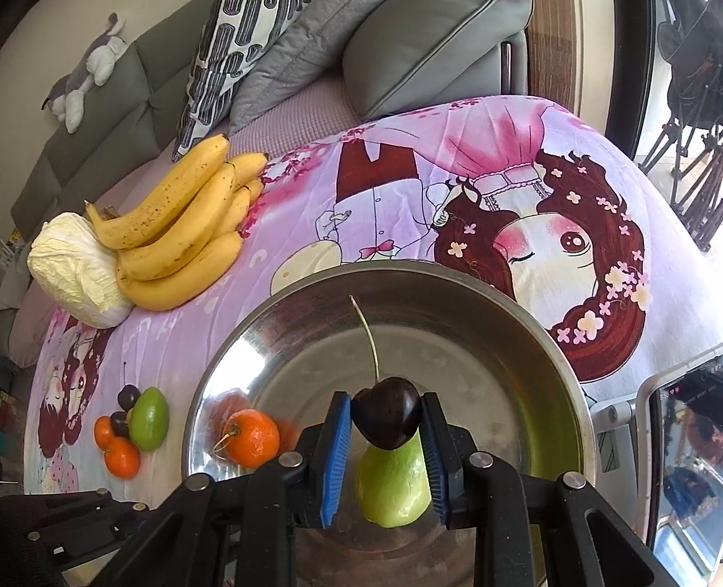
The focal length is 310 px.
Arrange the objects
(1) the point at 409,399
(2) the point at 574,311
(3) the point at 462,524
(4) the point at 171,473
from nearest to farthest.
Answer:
1. (3) the point at 462,524
2. (1) the point at 409,399
3. (2) the point at 574,311
4. (4) the point at 171,473

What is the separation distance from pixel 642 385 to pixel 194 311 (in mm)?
339

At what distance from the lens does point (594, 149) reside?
0.725ft

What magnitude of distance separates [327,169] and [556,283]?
0.26 metres

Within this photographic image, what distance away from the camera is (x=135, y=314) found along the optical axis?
31.2 cm

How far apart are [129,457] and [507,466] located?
0.31 m

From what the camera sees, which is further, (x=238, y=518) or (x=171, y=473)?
(x=171, y=473)

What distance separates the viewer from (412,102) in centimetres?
36.1

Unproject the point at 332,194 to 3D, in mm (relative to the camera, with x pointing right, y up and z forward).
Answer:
(-29, 98, 297)

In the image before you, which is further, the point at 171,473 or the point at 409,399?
the point at 171,473

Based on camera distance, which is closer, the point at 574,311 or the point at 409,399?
the point at 409,399

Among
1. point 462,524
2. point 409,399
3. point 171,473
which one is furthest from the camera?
point 171,473

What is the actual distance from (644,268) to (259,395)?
287 mm

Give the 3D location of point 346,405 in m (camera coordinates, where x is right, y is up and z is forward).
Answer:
(-0.006, -0.041, 0.109)

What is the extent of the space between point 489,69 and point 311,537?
0.54 m

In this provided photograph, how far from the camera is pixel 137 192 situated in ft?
1.98

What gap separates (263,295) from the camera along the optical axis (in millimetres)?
243

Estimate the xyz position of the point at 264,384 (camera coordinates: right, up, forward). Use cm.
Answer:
(-6.9, -6.2, 20.4)

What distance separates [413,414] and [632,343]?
149mm

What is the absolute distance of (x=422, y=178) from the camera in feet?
0.88

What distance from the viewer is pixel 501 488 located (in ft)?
0.20

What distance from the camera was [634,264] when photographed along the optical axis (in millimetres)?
153

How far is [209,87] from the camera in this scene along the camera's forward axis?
1.361 feet
